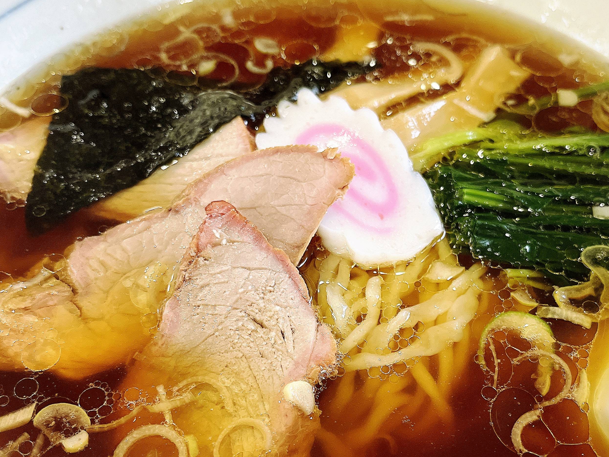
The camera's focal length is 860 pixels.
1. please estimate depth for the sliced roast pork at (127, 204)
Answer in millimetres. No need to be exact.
roughly 195 millimeters
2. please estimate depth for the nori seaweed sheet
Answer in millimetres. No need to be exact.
roughly 206 millimeters
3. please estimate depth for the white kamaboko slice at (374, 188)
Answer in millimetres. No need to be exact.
roughly 197 millimeters
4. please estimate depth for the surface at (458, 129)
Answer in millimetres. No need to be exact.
roughly 210 millimeters
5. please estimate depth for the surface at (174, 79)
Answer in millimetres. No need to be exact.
roughly 218 millimeters
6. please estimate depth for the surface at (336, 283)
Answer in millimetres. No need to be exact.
roughly 190 millimeters
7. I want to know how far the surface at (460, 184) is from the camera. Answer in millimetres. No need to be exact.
roughly 196 millimeters
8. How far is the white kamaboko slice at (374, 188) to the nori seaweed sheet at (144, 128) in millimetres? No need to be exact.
roughly 57 millimeters
